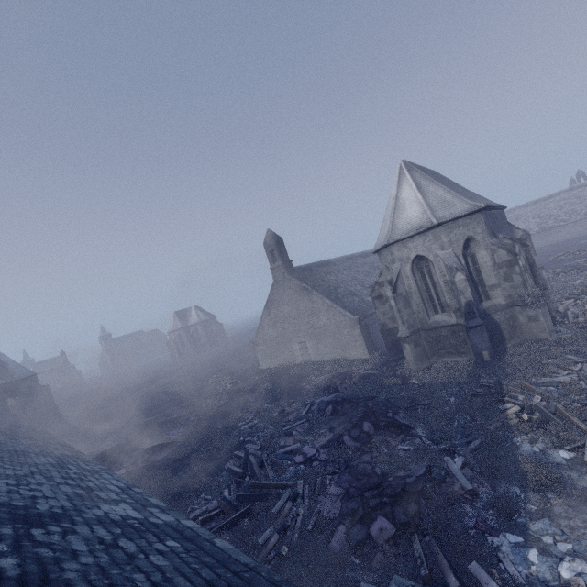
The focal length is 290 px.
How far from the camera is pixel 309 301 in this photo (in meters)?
25.9

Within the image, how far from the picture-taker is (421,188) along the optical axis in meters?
16.9

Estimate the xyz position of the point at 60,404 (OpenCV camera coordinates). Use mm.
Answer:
(-51496, 24585, 64750)

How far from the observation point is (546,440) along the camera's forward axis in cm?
865

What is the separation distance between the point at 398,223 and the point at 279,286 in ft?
45.4

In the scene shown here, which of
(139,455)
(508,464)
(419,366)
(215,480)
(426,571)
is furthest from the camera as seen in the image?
(139,455)

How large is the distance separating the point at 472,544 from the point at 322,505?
13.4 ft

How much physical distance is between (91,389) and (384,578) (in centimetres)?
9191

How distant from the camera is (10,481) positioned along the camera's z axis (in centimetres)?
558

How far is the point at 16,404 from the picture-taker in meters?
35.4

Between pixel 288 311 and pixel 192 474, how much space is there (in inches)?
649

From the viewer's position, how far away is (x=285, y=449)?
42.4 feet

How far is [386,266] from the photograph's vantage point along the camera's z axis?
1859 cm

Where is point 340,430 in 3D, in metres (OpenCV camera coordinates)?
(1.99, 5.76, 12.34)

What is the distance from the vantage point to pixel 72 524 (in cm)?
416

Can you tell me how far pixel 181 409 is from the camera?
25.5m

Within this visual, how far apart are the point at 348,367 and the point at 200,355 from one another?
55.3 meters

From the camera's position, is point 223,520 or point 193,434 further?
point 193,434

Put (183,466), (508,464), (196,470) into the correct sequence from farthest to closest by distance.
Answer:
1. (183,466)
2. (196,470)
3. (508,464)

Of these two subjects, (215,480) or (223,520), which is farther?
(215,480)

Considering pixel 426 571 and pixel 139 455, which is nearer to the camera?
pixel 426 571

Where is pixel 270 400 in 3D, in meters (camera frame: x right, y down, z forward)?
(-1.61, 7.37, 20.23)

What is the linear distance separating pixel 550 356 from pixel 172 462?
19431 millimetres
